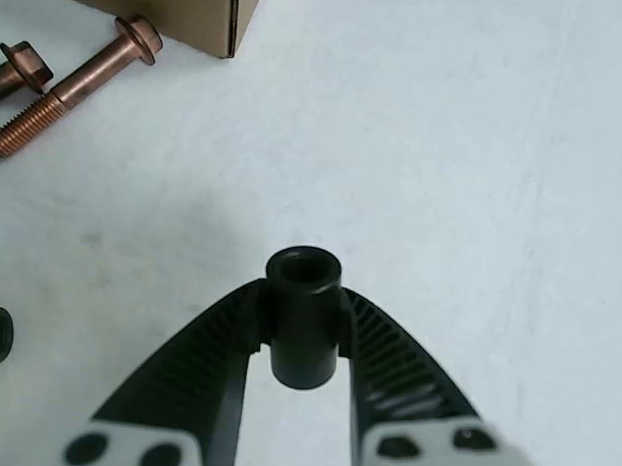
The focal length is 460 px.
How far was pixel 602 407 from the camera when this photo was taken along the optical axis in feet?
0.649

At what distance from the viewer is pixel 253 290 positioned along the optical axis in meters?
0.124

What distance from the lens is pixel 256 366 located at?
6.90 inches

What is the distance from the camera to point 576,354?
0.664ft

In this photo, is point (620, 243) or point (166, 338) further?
point (620, 243)

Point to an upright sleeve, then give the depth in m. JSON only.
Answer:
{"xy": [304, 315], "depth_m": 0.117}

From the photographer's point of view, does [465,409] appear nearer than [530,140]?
Yes

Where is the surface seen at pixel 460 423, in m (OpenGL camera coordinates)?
(0.025, -0.032, -0.078)

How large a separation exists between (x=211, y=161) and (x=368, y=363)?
0.124 metres

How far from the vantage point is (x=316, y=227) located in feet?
0.639

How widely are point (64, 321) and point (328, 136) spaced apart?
0.129 metres

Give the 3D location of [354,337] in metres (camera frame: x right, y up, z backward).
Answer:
(0.010, -0.025, -0.108)

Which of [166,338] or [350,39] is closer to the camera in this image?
[166,338]

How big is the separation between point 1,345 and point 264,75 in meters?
0.147

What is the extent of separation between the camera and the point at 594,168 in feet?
0.760

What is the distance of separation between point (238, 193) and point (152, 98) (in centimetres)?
5.4

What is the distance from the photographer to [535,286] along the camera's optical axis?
208 mm

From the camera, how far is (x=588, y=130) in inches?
9.35
